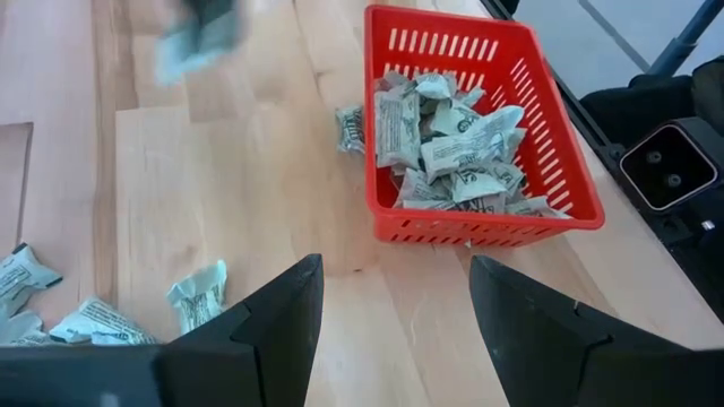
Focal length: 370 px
Scanning this image right to left, as in Arabic, would you reach the packet at (195, 295) after or before the centre?
after
If I widen the canvas only on the side where the packet at (195, 295) lies relative to the gripper, do I extend the right or left edge?
left
